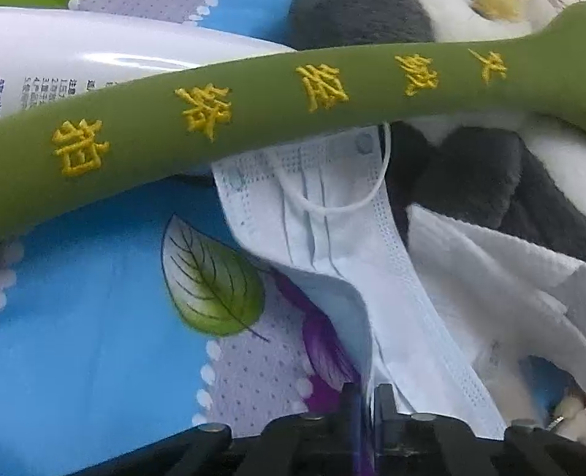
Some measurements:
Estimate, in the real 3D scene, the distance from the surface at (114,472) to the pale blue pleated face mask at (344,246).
~13.3 cm
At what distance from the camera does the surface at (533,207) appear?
~19.9 cm
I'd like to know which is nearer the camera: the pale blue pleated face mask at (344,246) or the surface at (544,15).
the pale blue pleated face mask at (344,246)
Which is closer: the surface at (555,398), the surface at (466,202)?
the surface at (466,202)
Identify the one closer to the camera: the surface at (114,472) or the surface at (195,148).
the surface at (114,472)
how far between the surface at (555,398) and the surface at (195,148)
~25.4 cm
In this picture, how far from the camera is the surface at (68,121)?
~11.2 cm
